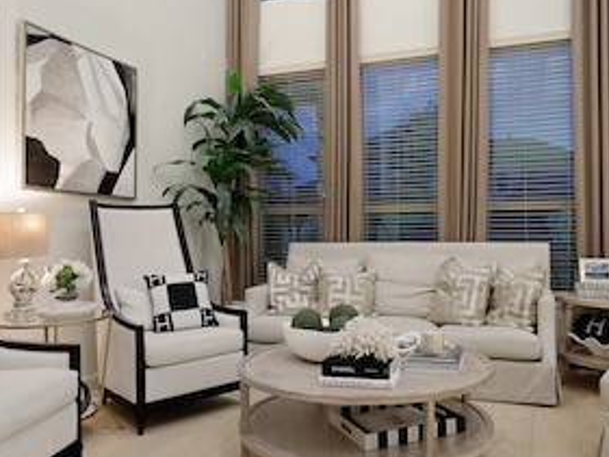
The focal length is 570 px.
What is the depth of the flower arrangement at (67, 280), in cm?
284.6
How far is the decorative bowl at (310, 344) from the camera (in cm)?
235.5
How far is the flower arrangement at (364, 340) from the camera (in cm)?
212.7
